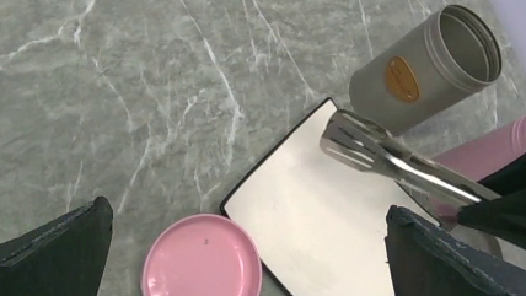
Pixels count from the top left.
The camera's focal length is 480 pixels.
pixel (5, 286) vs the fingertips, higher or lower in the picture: Lower.
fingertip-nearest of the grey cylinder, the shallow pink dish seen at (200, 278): The shallow pink dish.
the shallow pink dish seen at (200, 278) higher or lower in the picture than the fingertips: Lower.
